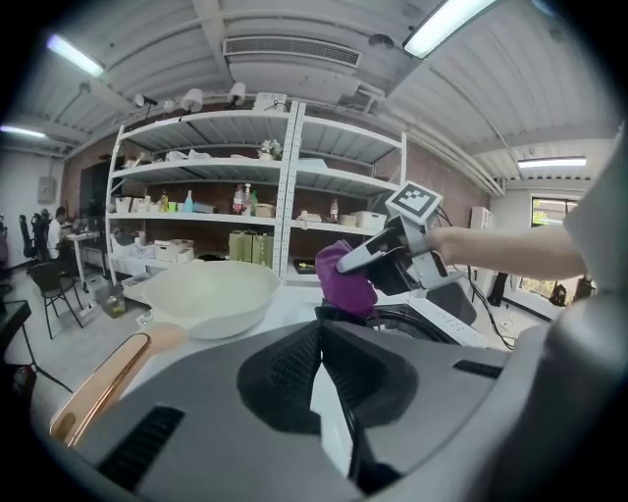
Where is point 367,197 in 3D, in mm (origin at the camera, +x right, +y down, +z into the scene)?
(635, -658, 1748)

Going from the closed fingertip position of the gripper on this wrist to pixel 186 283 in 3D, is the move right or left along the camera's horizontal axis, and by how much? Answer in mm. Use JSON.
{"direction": "left", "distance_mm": 375}

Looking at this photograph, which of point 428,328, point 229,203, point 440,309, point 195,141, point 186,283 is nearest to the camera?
point 428,328

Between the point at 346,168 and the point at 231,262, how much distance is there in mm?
1774

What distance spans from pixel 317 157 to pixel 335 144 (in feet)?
1.084

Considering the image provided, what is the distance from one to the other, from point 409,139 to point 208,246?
3.131m

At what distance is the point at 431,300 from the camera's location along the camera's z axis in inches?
35.75

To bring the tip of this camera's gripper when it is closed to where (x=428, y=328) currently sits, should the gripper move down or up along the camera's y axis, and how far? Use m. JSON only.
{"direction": "down", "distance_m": 0.083}

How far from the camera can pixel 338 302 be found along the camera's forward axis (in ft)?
0.771

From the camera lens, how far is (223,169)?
104.8 centimetres

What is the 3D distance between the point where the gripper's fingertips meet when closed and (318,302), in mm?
354

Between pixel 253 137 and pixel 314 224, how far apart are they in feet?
3.793

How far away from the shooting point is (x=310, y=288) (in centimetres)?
54.3

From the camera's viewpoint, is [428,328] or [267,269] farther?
[267,269]

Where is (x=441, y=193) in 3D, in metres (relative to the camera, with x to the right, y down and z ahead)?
(2.128, -0.968, 2.015)

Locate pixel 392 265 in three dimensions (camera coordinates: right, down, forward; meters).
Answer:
(0.124, 0.025, 0.226)

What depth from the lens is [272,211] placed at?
3.523ft

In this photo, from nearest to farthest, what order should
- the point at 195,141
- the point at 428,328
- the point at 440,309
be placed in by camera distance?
the point at 428,328 < the point at 440,309 < the point at 195,141

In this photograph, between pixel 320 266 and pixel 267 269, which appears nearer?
pixel 320 266

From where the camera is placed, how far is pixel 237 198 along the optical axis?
3.308 ft

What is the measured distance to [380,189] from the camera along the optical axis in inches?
50.12

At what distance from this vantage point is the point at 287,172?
3.276ft

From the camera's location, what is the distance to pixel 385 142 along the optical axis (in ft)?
3.545

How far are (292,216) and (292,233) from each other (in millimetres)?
206

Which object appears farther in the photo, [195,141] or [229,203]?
[195,141]

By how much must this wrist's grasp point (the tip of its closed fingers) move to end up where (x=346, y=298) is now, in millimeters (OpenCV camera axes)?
(41, 26, 122)

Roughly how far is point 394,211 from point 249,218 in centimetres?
102.1
